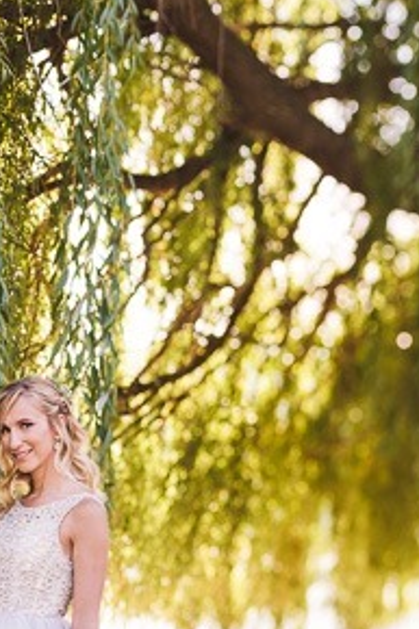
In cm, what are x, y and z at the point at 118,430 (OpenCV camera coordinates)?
(-22, 28, 347)

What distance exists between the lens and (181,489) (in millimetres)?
3900

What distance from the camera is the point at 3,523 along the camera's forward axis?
285cm

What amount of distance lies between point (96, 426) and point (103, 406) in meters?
0.04

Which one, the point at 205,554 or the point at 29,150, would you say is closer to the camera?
the point at 29,150

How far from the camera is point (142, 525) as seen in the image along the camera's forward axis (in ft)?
12.2

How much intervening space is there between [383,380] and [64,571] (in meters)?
1.78

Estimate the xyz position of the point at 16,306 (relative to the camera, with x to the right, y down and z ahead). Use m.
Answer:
(-0.39, -0.02, 2.95)

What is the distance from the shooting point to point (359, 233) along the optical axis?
14.3ft

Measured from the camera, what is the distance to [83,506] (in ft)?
9.65

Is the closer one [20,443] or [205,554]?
[20,443]

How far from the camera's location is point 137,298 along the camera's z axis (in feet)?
11.6

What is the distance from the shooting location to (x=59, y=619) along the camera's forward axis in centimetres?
293

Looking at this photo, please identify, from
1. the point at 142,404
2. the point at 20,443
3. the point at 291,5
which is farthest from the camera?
the point at 291,5

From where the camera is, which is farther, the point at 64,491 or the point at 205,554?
the point at 205,554

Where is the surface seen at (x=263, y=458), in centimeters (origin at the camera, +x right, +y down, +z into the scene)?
(16, 42, 432)

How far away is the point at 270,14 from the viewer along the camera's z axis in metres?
4.18

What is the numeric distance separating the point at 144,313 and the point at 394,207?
0.97m

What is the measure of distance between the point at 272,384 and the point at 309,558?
66 centimetres

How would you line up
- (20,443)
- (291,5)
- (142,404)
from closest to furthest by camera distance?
1. (20,443)
2. (142,404)
3. (291,5)

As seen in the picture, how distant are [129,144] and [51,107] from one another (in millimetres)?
350

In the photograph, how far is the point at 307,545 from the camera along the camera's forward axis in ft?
15.0

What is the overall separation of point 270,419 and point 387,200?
72cm
